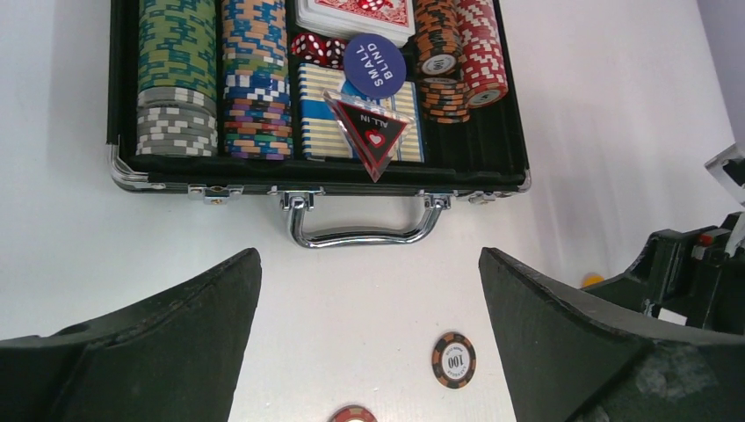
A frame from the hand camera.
Tool tip moves 3 centimetres along its heading. Still short of the metal handle at <296, 200> afterwards? yes
So is the metal handle at <296, 200> left of the fingers, or right of them? left
